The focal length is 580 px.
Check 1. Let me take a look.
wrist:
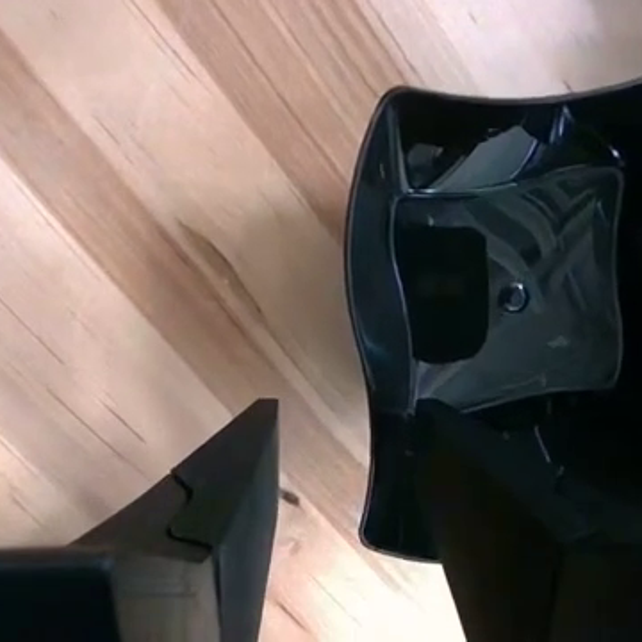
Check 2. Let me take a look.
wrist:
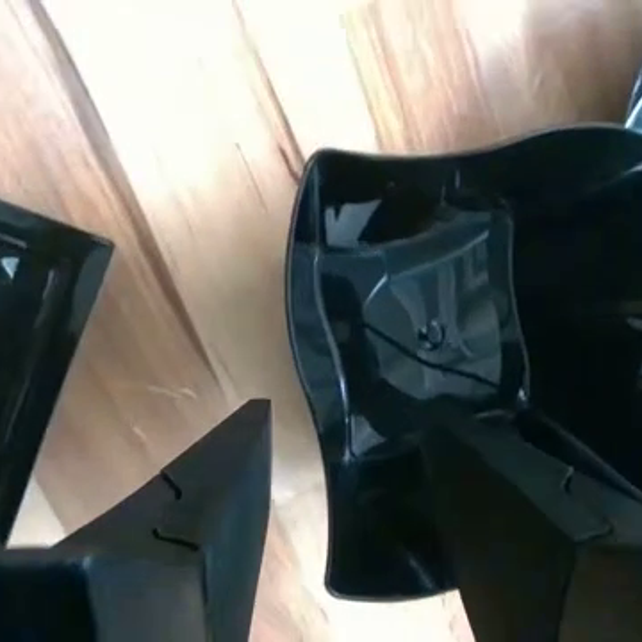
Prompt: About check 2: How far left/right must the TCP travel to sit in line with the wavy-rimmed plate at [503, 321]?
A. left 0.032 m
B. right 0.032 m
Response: B

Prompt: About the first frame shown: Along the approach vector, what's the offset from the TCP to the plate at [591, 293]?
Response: 0.025 m

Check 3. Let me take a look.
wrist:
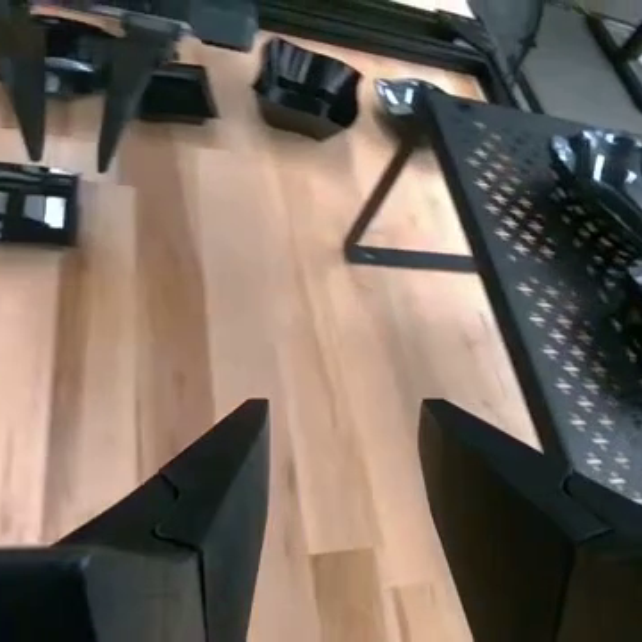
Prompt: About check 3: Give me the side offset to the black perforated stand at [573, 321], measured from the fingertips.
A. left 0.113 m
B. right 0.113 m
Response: B

